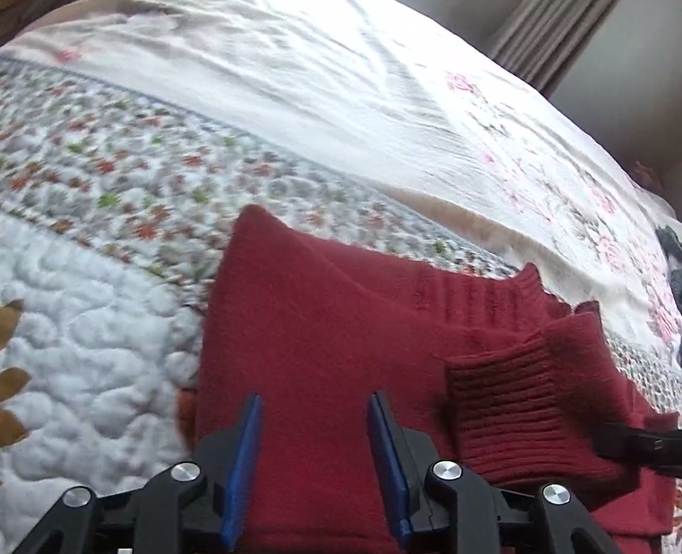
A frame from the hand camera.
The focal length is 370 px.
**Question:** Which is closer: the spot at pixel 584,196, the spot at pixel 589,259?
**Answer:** The spot at pixel 589,259.

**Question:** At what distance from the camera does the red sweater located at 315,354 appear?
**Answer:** 170 mm.

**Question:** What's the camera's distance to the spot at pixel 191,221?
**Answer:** 208 mm.

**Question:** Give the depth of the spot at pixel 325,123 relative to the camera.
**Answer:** 371 mm.

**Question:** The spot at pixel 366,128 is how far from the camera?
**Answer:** 407 mm.

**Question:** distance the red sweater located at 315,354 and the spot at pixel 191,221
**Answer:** 111 mm.

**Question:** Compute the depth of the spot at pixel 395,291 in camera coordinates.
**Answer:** 248 mm.

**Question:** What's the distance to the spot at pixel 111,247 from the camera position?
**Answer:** 172 mm.

